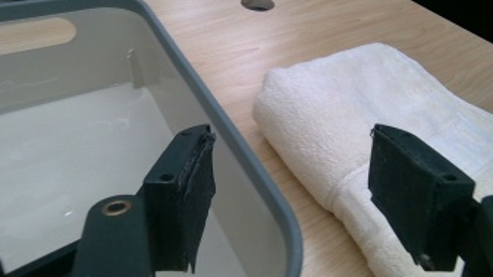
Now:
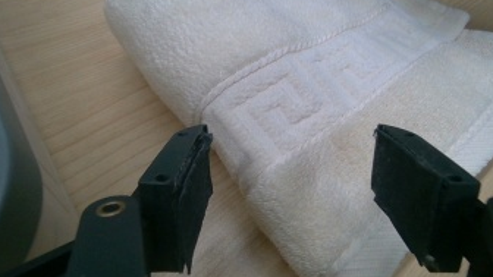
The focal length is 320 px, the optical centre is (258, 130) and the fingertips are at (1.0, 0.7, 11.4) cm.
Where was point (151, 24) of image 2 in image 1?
[298, 122]
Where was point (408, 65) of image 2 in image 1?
[480, 168]
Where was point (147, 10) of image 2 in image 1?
[295, 112]
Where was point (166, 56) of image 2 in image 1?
[310, 147]
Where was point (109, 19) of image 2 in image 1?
[257, 111]
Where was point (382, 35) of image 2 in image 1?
[457, 142]
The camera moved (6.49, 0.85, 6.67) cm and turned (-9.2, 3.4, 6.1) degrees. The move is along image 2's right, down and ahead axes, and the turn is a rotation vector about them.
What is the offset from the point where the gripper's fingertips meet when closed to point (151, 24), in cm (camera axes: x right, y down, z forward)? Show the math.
Match in image 1: (298, 122)
Lens distortion: small
With the camera's turn undone = (298, 122) rotated by (9.2, -3.4, -6.1) degrees = (276, 67)
Shift in x = 276 - 151 = 125 px
Pixels from centre = 276 - 258 = 18 px
Depth = (focal length * move right - pixels from centre * move ahead) / shift = (320 * 6.49 - 18 * 6.67) / 125 = (2076.8 - 120.06) / 125 = 1956.74 / 125 = 15.7 cm
Right of the camera = (x - centre x) * depth / focal length = (151 - 258) * 15.7 / 320 = -5.2 cm
Down from the camera = (y - centre y) * depth / focal length = (24 - 130) * 15.7 / 320 = -5.2 cm
From the fingertips = (right, down, depth) - fingertips = (-5.2, -5.2, 15.7) - (1.0, 0.7, 11.4) = (-6.2, -5.9, 4.3) cm
Between the fingers? no
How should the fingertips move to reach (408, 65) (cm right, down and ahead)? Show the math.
Match in image 1: (480, 168)
Lens distortion: small
With the camera's turn undone = (480, 168) rotated by (9.2, -3.4, -6.1) degrees = (453, 94)
Shift in x = 453 - 408 = 45 px
Pixels from centre = 453 - 258 = 195 px
Depth = (focal length * move right - pixels from centre * move ahead) / shift = (320 * 6.49 - 195 * 6.67) / 45 = (2076.8 - 1300.65) / 45 = 776.15 / 45 = 17.2 cm
Right of the camera = (x - centre x) * depth / focal length = (408 - 258) * 17.2 / 320 = 8.1 cm
Down from the camera = (y - centre y) * depth / focal length = (65 - 130) * 17.2 / 320 = -3.5 cm
From the fingertips = (right, down, depth) - fingertips = (8.1, -3.5, 17.2) - (1.0, 0.7, 11.4) = (7.1, -4.2, 5.8) cm
Between the fingers? no
